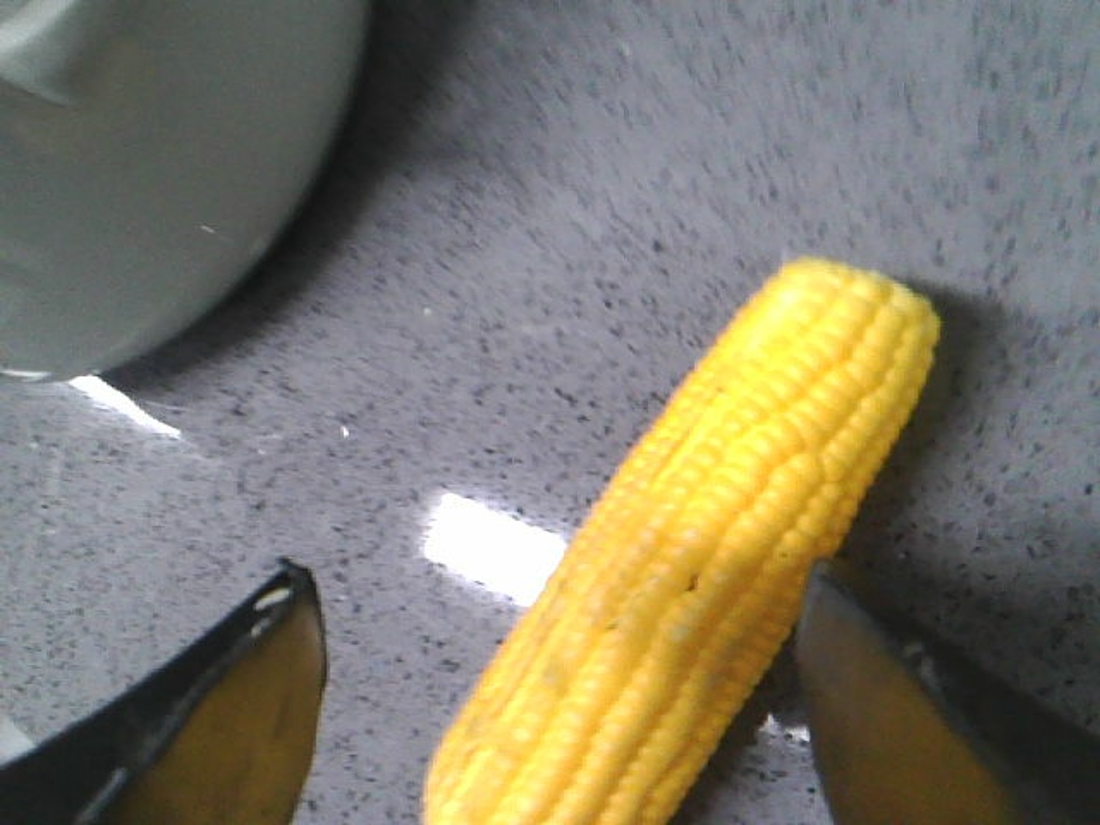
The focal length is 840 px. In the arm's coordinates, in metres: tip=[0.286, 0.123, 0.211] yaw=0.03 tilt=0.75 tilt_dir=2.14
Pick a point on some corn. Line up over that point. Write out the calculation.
Corn: pixel (605, 703)
Going straight down, the gripper lands at: (680, 620)
Gap right in the picture ≈ -0.015 m
Gap up in the picture ≈ -0.016 m
Picture right, in the arm's axes = (cos(yaw), sin(yaw)) = (cos(0.03), sin(0.03)) = (1.000, 0.030)
Picture up, in the arm's axes = (-sin(yaw), cos(yaw)) = (-0.030, 1.000)
Move = gap right × picture right + gap up × picture up = -0.015 × (1.000, 0.030) + (-0.016) × (-0.030, 1.000) = (-0.015, -0.016) m
Goal = tip + move = (0.286, 0.123) + (-0.015, -0.016) = (0.271, 0.107) m
Distance to move = √((-0.015)² + (-0.016)²) = 0.022 m
Lined up to begin with (within 0.02 m)? 0.022 ≥ 0.02, so no
